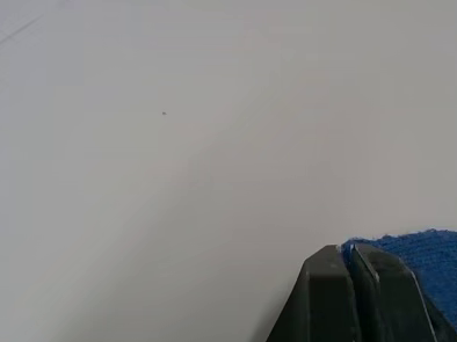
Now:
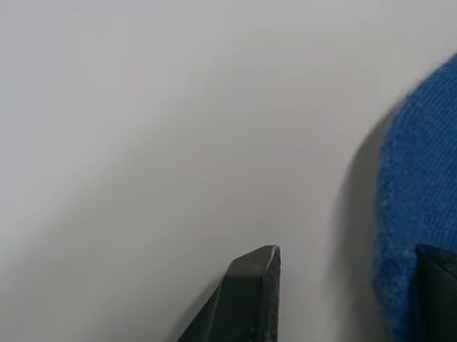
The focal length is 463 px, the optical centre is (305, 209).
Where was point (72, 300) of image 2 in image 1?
out of view
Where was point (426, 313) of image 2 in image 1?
on the gripper
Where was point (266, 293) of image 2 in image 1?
on the gripper
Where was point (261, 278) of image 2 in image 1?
on the gripper
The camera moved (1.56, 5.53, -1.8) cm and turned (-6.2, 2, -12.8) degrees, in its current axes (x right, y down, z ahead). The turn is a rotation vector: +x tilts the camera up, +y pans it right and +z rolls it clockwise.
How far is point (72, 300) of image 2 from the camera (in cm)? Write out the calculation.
Same point in image 1: out of view, so can't triangulate
Depth: about 9.2 cm
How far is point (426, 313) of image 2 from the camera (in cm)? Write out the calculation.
Same point in image 1: it moves with the camera, so can't triangulate
Depth: about 8.5 cm
